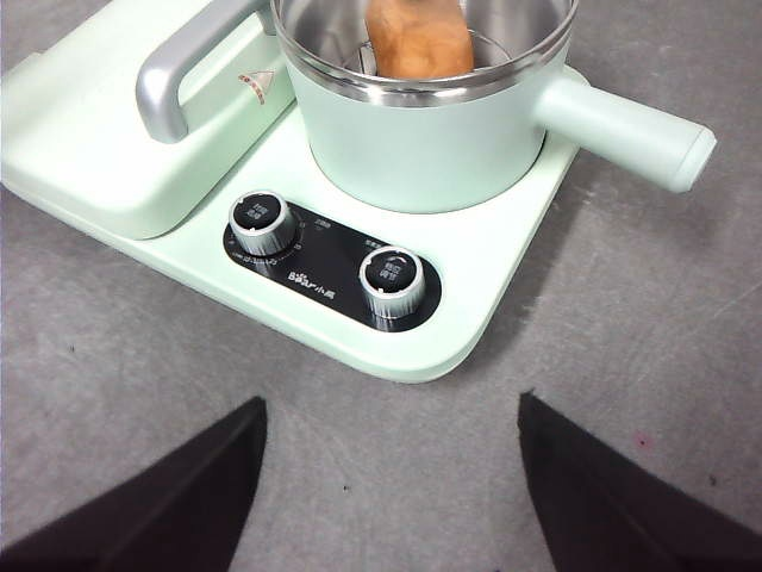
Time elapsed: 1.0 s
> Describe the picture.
A pale green Bear cooking appliance with two knobs and a pot holding an orange-brown item sits on a grey surface, with two dark gripper fingers in the foreground.
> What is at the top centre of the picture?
It is a pale green pot with a metal rim and something orange-brown inside.
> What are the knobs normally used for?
They are turned to adjust the appliance's settings.
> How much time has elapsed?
1.0 s
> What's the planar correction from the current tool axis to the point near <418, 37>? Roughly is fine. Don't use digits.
Right by one centimetre; up by nine centimetres
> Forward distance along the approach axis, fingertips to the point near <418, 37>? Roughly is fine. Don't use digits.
Twenty centimetres
